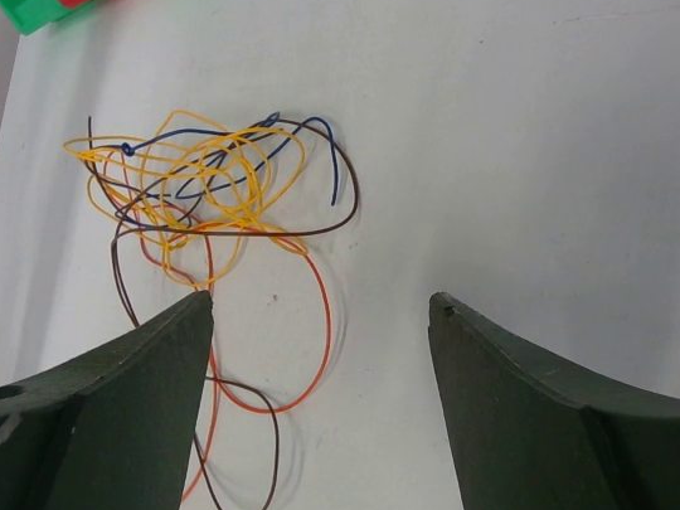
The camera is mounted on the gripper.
the spot at (426, 252) range from camera: 0.227 meters
the spot at (500, 73) distance to camera: 0.214 meters
the spot at (344, 409) depth value: 0.243 meters
